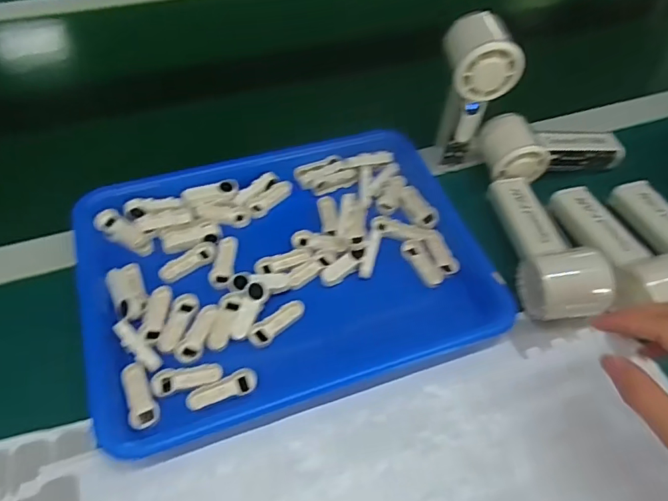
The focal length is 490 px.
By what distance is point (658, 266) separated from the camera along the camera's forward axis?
416mm

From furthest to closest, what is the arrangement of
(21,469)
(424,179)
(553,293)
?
(424,179)
(553,293)
(21,469)

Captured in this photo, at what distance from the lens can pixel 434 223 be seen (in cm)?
47.6

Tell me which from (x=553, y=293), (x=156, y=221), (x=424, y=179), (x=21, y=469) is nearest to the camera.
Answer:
(x=21, y=469)

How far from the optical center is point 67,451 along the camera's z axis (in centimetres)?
34.4

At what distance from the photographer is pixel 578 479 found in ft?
1.172

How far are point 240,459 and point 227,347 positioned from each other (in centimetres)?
8.7

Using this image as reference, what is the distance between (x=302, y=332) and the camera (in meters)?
0.411

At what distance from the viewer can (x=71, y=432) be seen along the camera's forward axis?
0.354m

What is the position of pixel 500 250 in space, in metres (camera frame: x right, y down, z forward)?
(0.157, 0.000, 0.467)

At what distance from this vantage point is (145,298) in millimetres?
411

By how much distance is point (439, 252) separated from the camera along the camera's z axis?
1.511ft

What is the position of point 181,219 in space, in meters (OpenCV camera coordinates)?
(-0.139, -0.028, 0.451)

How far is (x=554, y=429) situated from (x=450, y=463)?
0.086 meters

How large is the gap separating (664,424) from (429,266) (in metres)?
0.211

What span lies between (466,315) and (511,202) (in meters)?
0.126

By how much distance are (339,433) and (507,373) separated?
0.145 meters

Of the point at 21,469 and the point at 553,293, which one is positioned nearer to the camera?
the point at 21,469

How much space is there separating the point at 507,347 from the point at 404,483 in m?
0.142

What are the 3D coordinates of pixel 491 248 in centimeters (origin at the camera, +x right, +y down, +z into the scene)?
(15.1, -0.2, 47.4)

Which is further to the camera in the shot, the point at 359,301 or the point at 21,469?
the point at 359,301

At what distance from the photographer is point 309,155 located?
518mm

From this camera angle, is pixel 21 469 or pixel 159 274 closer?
pixel 21 469
